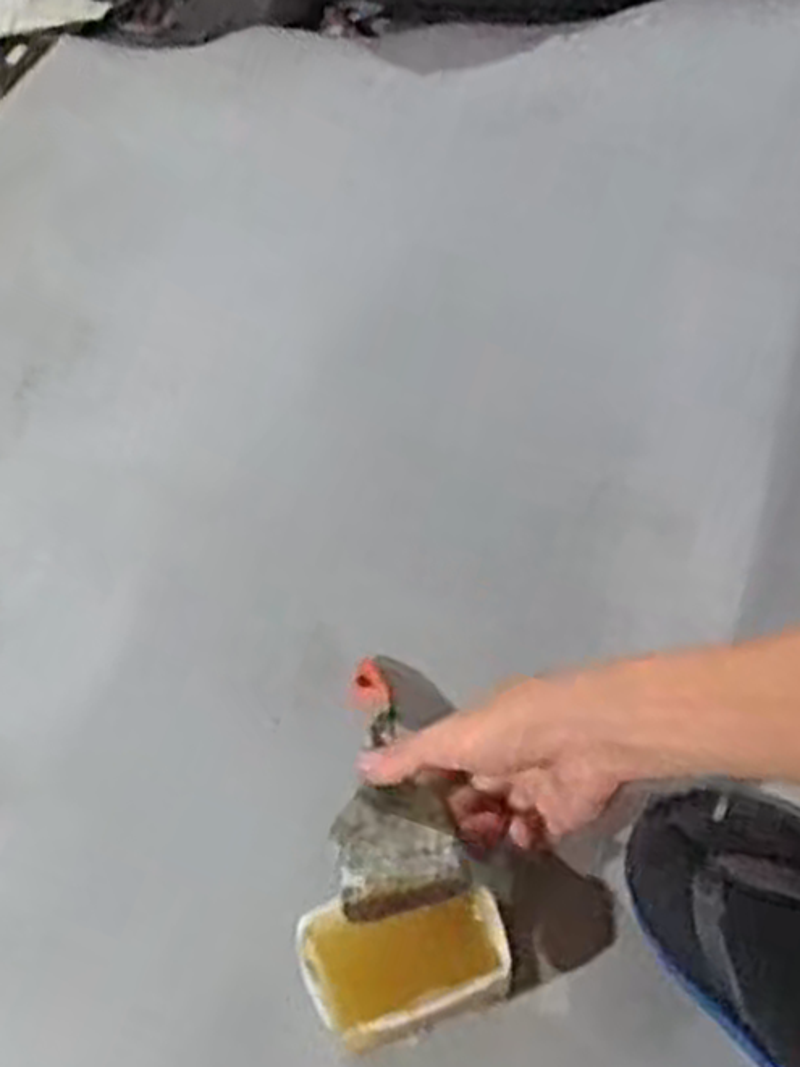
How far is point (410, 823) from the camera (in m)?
0.67
